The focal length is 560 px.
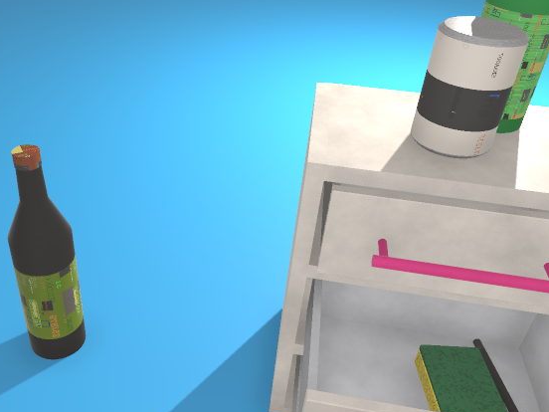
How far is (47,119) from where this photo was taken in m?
1.314

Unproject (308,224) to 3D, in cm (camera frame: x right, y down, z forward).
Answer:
(3.2, 1.8, 54.2)

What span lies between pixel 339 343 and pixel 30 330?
0.403 meters

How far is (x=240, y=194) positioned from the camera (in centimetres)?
112.3

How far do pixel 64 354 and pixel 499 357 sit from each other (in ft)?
1.779

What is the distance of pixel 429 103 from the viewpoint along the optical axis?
526 millimetres

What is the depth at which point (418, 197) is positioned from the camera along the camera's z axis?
0.510 meters

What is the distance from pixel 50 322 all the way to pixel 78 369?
0.259 ft

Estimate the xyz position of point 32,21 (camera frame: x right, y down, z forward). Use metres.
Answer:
(-0.856, -0.655, 1.926)

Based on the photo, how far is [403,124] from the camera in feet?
1.935

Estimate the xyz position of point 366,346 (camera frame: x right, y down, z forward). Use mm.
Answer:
(102, 158, 638)

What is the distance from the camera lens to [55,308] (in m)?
0.686

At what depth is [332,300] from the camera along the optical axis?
25.80 inches

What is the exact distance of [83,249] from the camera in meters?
0.931

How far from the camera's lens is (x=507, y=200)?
0.508 meters
